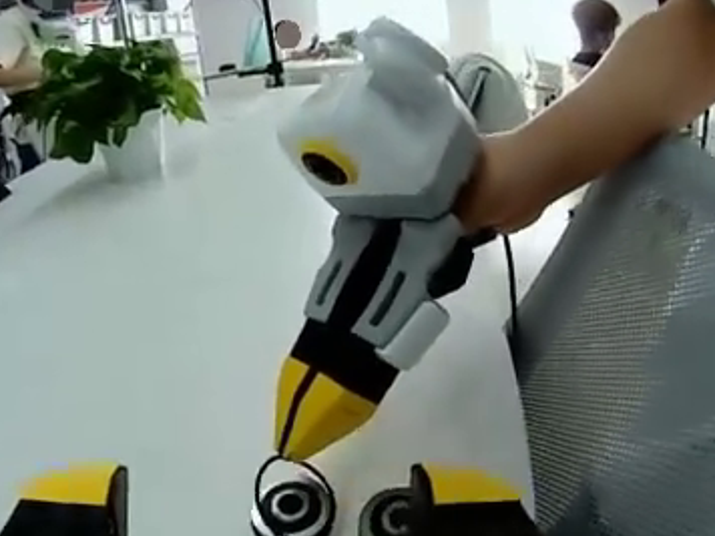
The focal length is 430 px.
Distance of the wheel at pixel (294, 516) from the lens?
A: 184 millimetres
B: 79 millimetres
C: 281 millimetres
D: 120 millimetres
A
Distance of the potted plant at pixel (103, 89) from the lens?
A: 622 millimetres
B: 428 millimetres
A
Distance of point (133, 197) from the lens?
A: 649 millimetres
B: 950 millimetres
A
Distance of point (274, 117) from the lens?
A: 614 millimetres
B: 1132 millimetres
B
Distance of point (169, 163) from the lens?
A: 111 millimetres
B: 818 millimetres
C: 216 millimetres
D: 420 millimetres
B
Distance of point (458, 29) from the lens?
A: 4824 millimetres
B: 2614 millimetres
A
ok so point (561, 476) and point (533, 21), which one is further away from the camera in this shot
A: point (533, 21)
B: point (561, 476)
A
